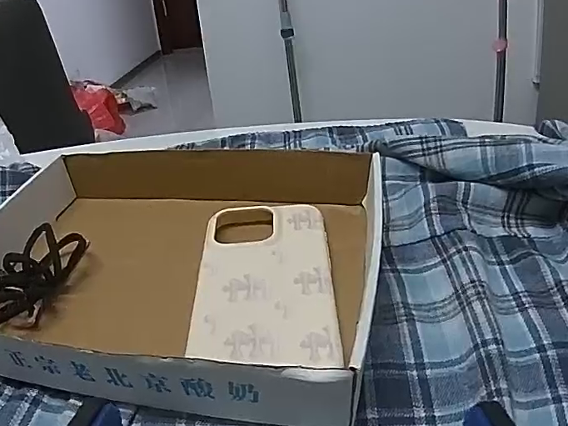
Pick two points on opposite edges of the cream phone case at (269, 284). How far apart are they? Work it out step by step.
Actual span ≈ 7.1 cm
Edge pixels: (198, 282), (331, 287)
Span in pixels = √((331 − 198)² + (287 − 282)²) = 133 px
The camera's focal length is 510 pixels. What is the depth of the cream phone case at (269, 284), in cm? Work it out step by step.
Distance from the camera = focal length × actual span / span in pixels = 510 × 7.1 / 133 = 27.2 cm
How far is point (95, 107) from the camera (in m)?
2.317
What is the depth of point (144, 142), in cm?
48.3
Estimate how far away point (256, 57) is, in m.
1.340
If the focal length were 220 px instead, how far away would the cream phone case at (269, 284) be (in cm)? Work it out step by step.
Distance from the camera = focal length × actual span / span in pixels = 220 × 7.1 / 133 = 11.7 cm
